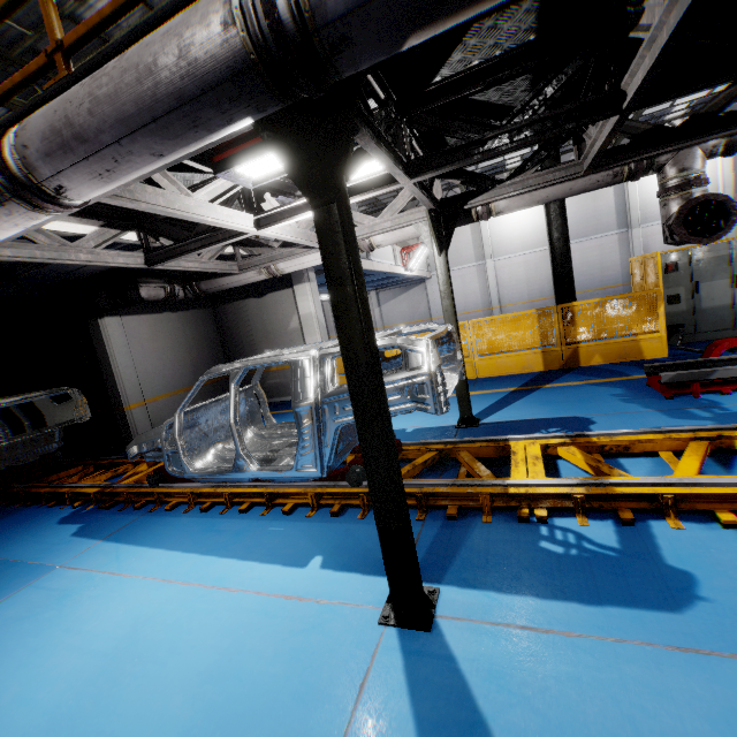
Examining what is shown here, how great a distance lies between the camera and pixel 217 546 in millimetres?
3955

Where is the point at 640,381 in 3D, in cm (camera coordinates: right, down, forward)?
(492, 24, 666)

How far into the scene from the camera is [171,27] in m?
1.72

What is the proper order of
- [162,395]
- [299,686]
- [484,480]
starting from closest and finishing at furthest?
[299,686]
[484,480]
[162,395]

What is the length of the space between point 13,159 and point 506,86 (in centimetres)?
439

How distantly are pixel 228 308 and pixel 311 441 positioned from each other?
8.98 m

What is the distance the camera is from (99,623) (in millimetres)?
3115

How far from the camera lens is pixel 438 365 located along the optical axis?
3432 millimetres

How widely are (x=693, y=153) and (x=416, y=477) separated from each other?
539cm

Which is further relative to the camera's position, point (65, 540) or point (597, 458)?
point (65, 540)

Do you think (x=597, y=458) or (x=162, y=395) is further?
(x=162, y=395)

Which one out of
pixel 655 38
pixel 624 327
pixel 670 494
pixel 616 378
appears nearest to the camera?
pixel 655 38

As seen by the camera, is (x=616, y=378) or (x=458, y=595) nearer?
(x=458, y=595)

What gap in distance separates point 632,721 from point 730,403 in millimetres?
5055

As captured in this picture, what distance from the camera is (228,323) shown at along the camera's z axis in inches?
461

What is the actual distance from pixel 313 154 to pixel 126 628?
12.6 ft

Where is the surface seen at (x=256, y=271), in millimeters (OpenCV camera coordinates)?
(-2219, -1923, 7281)

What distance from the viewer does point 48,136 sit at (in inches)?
82.9

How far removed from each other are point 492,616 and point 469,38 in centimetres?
447

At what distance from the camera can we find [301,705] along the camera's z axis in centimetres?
211

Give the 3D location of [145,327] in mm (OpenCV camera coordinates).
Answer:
(-5839, -1071, 9656)

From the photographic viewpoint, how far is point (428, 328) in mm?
4770

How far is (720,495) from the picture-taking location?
9.89 feet
